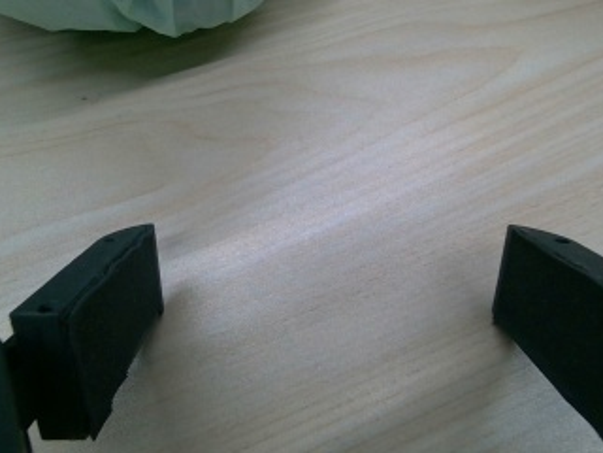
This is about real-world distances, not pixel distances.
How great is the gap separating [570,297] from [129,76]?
14.2cm

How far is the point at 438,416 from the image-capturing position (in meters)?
0.092

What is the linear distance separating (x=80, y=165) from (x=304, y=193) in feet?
0.227

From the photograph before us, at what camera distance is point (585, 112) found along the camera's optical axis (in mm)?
134

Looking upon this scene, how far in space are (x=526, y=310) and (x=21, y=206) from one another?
13.3 cm

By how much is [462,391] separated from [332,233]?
0.163 feet

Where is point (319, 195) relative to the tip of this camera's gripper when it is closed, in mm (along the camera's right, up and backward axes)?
(-2, 17, -5)

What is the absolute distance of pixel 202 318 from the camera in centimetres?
10.2

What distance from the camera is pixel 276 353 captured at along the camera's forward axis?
98 mm

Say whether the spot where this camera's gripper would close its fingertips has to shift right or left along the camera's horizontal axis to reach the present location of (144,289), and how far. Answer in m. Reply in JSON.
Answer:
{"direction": "left", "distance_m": 0.039}

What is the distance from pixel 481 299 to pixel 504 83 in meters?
0.079

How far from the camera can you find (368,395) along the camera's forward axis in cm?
9.4

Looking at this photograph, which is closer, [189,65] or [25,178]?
[25,178]

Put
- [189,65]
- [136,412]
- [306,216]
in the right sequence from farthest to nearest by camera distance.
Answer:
1. [189,65]
2. [306,216]
3. [136,412]

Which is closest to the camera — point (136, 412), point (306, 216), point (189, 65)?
point (136, 412)

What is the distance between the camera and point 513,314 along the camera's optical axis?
0.288 feet

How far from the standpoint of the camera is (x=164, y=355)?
9.8cm

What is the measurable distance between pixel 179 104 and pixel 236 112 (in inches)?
0.76

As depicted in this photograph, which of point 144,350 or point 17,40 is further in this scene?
point 17,40

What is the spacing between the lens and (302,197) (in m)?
0.118

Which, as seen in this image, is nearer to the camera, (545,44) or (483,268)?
(483,268)

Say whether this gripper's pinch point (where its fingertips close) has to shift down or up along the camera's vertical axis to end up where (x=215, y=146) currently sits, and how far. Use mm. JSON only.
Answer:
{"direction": "up", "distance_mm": 32}

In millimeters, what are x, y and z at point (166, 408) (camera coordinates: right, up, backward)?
(-31, -41, -92)

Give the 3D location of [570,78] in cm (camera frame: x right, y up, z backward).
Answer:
(9.2, 5.1, -14.1)

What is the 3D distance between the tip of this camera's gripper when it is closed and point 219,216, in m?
0.032

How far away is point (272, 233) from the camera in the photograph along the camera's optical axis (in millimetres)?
113

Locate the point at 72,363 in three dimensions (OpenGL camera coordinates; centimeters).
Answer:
(-3.4, -2.0, -6.0)
